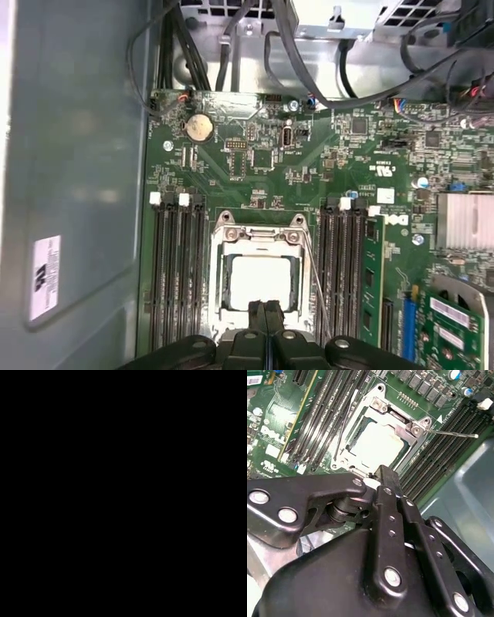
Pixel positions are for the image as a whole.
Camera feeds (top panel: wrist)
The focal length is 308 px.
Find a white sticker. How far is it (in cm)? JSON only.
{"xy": [46, 278], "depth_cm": 12.1}
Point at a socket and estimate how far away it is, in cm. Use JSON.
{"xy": [224, 232], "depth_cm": 22.6}
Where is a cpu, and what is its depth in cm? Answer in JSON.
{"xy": [262, 280], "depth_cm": 22.3}
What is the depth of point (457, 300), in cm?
18.6
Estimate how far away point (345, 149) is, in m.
0.236
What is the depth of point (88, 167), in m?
0.151
